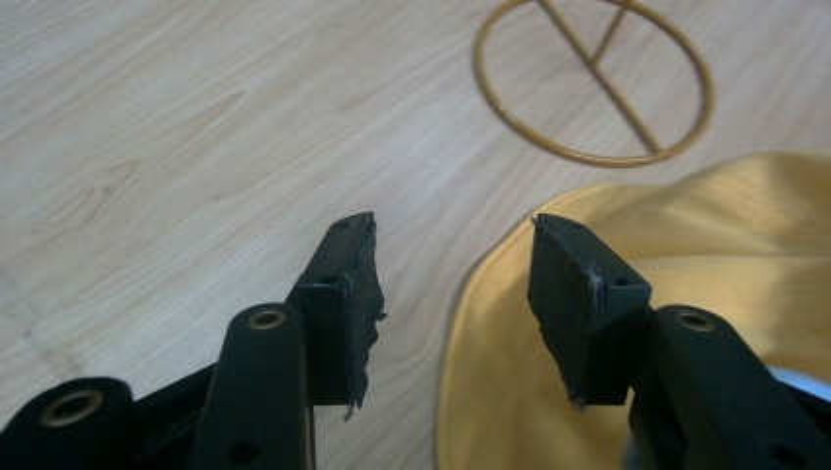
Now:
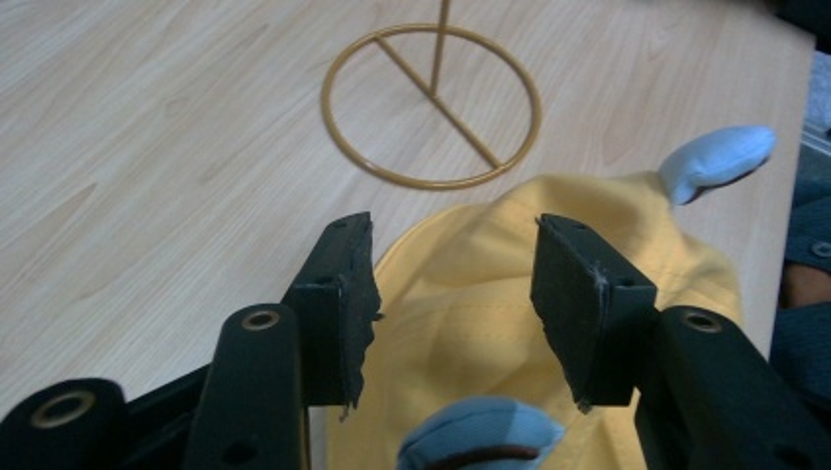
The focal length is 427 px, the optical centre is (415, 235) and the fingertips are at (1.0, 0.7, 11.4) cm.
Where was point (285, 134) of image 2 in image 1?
[432, 77]
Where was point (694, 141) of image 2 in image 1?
out of view
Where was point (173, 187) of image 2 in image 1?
[315, 109]
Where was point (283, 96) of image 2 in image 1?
[434, 40]
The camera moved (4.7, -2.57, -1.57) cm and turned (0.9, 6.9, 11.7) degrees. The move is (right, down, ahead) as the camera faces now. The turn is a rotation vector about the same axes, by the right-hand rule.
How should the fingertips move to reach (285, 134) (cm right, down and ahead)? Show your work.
Same point in image 1: (432, 77)
Lens distortion: small
Corrected for the turn = (432, 77) rotated by (-0.9, -6.9, -11.7) degrees = (349, 89)
Shift in x = 349 − 285 = 64 px
Pixels from centre = 349 − 415 = -66 px
Depth = (focal length × move right − pixels from centre × move ahead) / shift = (427 × 4.7 − (-66) × (-1.57)) / 64 = (2006.9 − 103.62) / 64 = 1903.28 / 64 = 29.7 cm
Right of the camera = (x − centre x) × depth / focal length = (285 − 415) × 29.7 / 427 = -9.0 cm
Down from the camera = (y − centre y) × depth / focal length = (134 − 235) × 29.7 / 427 = -7.0 cm
Offset = (right, down, depth) − fingertips = (-9.0, -7.0, 29.7) − (1.0, 0.7, 11.4) = (-10.0, -7.7, 18.3) cm
Between the fingers? no
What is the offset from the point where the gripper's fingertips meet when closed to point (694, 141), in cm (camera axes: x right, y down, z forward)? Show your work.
Same point in image 1: out of view, so can't triangulate
Estimated depth ≈ 13.2 cm
Right of the camera = (x − centre x) × depth / focal length = (694 − 415) × 13.2 / 427 = 8.6 cm
Down from the camera = (y − centre y) × depth / focal length = (141 − 235) × 13.2 / 427 = -2.9 cm
Offset = (right, down, depth) − fingertips = (8.6, -2.9, 13.2) − (1.0, 0.7, 11.4) = (7.6, -3.6, 1.8) cm
Between the fingers? no
